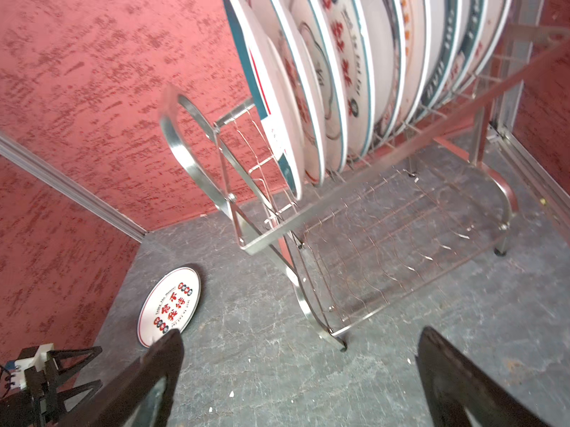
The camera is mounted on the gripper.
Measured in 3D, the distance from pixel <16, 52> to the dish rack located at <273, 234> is 70.8 cm.
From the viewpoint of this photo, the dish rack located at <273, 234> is 19.2 cm away.
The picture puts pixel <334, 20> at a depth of 16.6 cm.
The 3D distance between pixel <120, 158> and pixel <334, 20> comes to 74.9 cm.
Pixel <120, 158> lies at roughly 71.3 cm from the camera.
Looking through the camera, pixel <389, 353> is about 38.6 cm away.
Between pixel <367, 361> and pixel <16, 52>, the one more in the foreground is pixel <367, 361>.
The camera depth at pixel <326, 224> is 58.9 cm.
